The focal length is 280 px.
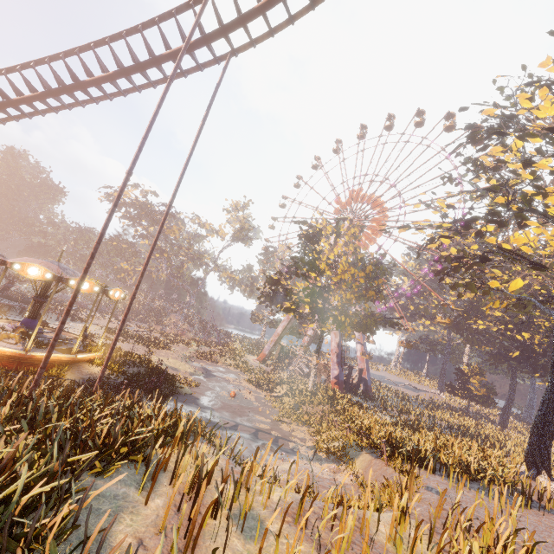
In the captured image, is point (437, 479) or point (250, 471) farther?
point (437, 479)

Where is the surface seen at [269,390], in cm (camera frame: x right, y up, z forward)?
(-73, -1122, 2730)

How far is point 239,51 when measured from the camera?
1280 cm

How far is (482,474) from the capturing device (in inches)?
543

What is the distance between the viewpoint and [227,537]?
4.89 meters

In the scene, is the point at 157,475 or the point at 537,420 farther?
the point at 537,420

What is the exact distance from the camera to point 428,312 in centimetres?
5747

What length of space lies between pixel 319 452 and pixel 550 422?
15.3 m

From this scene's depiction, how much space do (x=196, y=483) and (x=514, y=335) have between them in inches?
2103

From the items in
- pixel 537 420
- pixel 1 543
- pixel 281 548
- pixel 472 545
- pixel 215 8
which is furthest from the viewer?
pixel 537 420

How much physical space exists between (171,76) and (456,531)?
57.4 ft

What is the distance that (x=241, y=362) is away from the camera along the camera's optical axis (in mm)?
39250

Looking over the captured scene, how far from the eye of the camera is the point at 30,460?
16.5 feet

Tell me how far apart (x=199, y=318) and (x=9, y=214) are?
53.8 m

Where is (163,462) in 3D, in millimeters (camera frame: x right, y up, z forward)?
(-2331, -3802, 5672)

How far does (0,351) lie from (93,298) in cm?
5565

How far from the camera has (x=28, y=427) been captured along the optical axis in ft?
22.1

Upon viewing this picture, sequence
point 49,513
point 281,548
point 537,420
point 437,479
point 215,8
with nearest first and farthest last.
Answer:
point 49,513 < point 281,548 < point 215,8 < point 437,479 < point 537,420

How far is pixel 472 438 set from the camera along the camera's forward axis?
30.5m

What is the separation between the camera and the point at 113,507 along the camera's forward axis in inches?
210

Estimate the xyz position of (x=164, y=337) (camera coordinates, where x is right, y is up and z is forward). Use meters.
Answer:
(-17.33, -9.23, 42.50)

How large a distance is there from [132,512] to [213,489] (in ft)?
6.62

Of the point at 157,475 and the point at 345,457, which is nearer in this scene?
the point at 157,475
